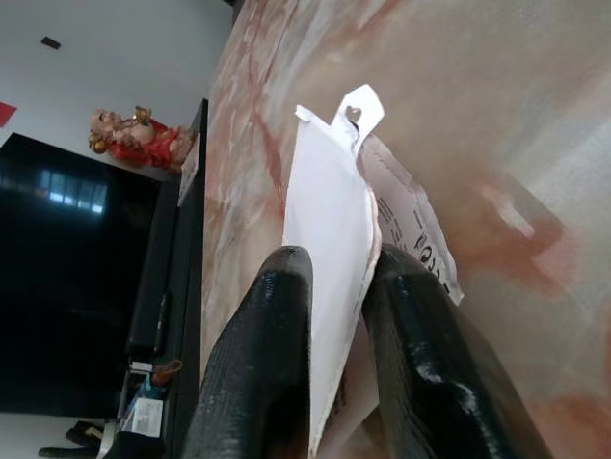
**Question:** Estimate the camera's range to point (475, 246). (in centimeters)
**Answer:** 11.8 cm.

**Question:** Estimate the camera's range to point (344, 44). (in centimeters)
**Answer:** 25.5 cm.

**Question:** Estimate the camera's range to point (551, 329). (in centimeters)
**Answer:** 9.4 cm.

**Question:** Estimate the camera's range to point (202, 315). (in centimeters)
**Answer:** 37.0 cm.

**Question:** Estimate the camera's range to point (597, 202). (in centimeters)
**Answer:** 9.3 cm.

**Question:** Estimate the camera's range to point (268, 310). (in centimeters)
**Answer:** 6.5 cm.

